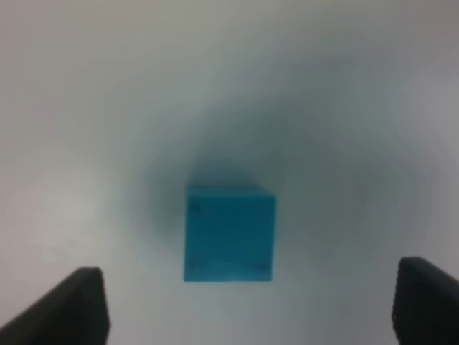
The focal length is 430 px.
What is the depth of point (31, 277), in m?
0.217
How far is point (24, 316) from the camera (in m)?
0.092
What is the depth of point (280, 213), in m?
0.230
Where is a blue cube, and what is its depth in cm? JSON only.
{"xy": [230, 219], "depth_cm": 18.6}
